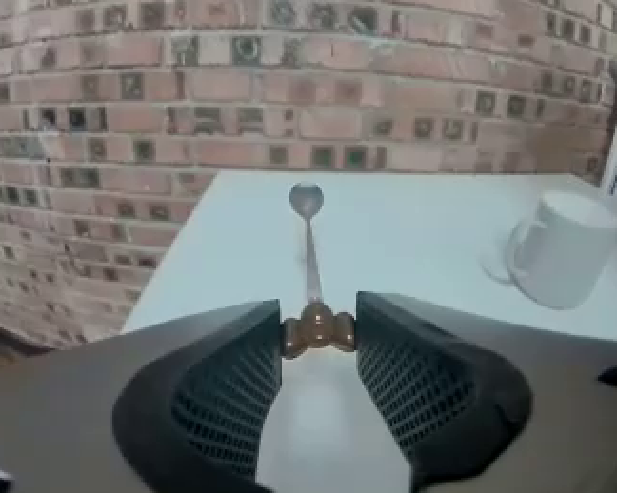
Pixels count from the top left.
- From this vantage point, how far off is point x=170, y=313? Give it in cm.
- 24.8 centimeters
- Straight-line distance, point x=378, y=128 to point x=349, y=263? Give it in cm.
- 28.8 centimeters
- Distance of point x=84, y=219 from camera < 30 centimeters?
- no
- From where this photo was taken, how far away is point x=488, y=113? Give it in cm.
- 46.0 centimeters
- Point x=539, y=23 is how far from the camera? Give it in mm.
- 349 millimeters
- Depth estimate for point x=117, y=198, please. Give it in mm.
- 546 millimeters
